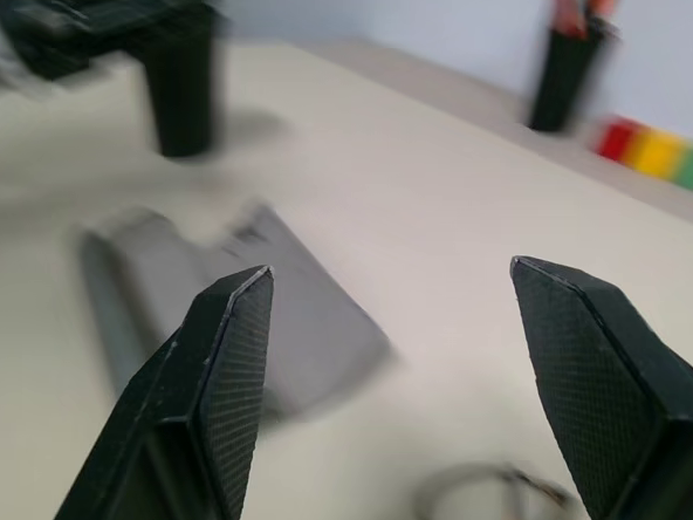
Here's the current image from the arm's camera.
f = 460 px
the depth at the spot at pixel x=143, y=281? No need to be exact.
26 centimeters
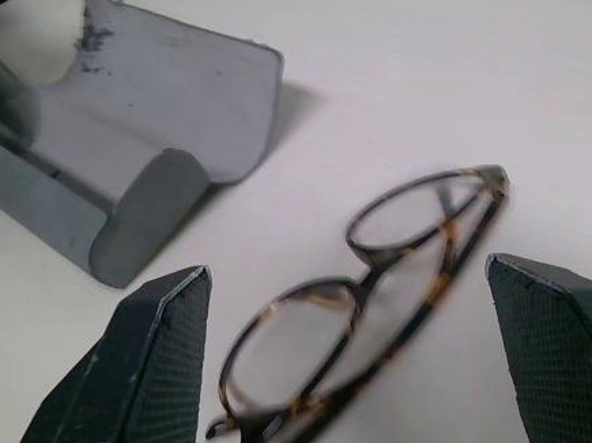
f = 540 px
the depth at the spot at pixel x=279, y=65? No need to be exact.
23 centimeters
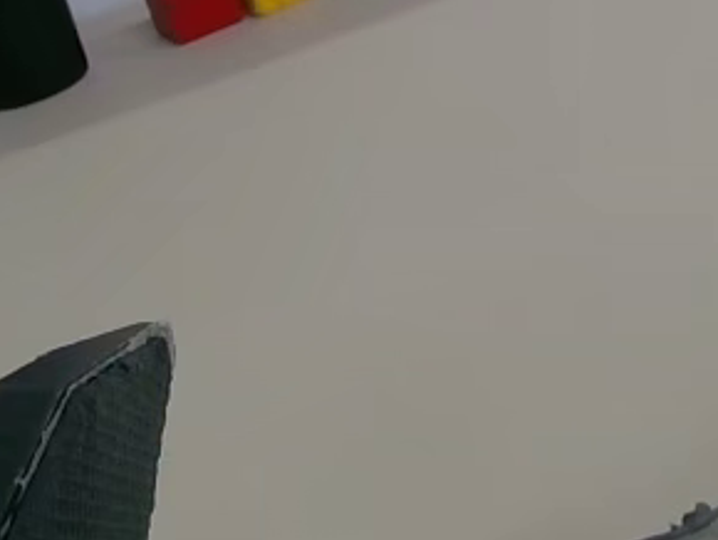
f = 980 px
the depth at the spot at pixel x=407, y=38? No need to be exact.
43 centimeters
